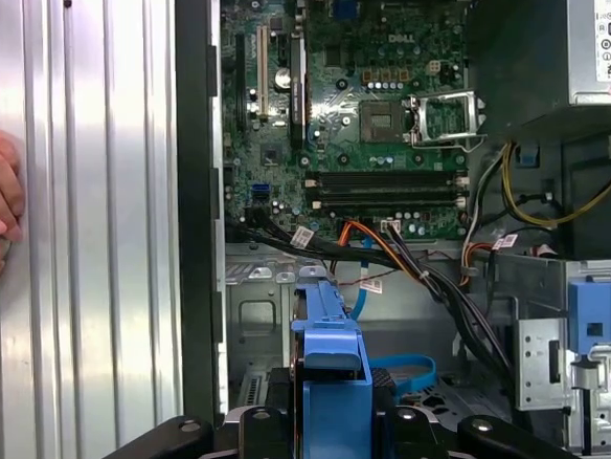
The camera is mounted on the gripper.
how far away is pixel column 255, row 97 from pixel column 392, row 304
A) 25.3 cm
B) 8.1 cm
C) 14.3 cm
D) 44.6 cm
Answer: A
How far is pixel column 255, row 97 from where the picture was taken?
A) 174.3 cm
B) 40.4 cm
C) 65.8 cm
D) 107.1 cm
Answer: B
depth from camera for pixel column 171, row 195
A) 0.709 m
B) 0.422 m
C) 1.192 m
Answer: B
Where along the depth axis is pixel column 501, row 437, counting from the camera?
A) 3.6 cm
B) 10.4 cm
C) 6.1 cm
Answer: B
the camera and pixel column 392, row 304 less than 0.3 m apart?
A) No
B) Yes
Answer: A
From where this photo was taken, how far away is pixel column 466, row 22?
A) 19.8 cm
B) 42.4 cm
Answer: B
